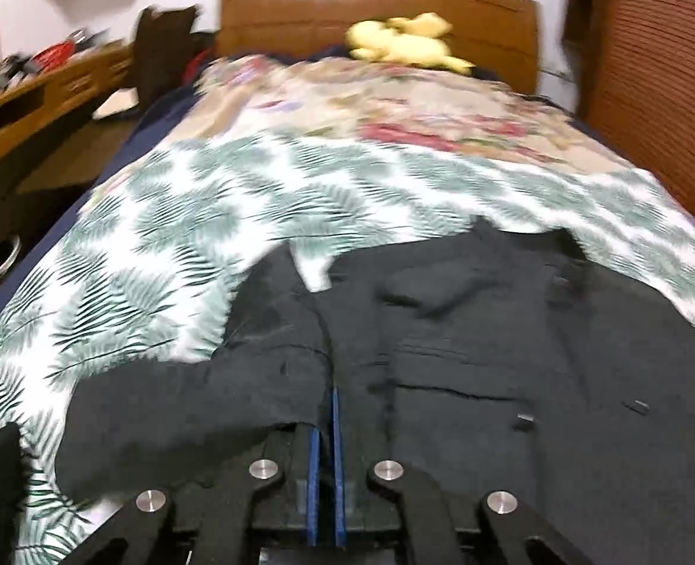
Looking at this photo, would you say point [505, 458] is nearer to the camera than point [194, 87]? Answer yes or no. yes
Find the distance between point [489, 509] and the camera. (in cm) 6.4 cm
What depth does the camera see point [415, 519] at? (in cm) 6.3 cm
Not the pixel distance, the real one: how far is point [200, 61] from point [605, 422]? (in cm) 142.2 cm
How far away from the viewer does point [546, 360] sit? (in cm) 29.1 cm
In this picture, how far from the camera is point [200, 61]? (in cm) 105.4 cm
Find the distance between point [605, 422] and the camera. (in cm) 24.2 cm
